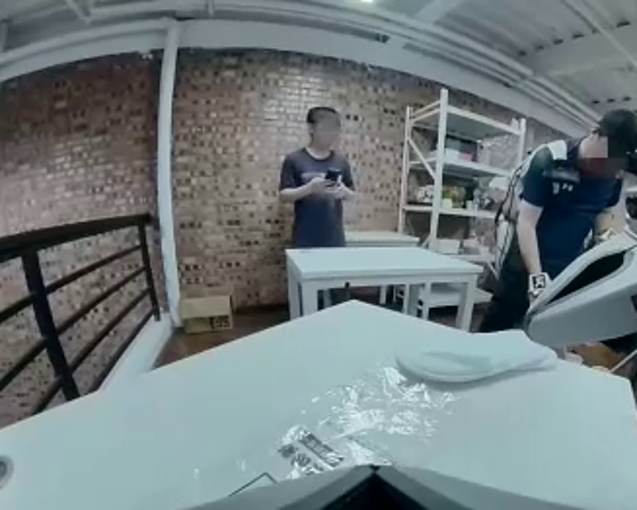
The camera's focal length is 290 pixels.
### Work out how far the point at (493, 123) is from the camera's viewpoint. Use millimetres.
2338

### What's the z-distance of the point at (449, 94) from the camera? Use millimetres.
2882

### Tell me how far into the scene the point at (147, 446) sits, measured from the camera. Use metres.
0.253

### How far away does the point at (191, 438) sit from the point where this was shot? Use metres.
0.267

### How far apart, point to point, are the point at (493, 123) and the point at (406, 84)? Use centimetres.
96.4

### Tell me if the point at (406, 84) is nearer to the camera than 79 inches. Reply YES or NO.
NO.

